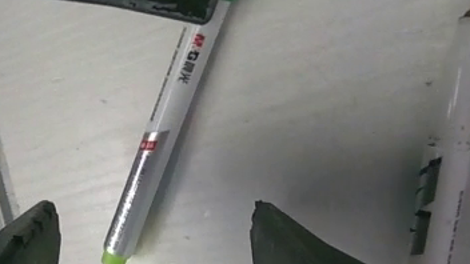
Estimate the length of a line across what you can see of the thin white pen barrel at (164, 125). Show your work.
Actual span ≈ 1.0 cm
Edge pixels: (149, 119), (179, 131)
Span in pixels = √((179 - 149)² + (131 - 119)²) = 32 px
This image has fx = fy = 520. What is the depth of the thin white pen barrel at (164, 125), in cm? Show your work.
Distance from the camera = focal length · actual span / span in pixels = 520 · 1.0 / 32 = 16.2 cm
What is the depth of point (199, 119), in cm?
16.5
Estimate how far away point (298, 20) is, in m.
0.141
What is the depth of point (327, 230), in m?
0.146
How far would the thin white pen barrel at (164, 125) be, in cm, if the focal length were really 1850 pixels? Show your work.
Distance from the camera = focal length · actual span / span in pixels = 1850 · 1.0 / 32 = 57.8 cm
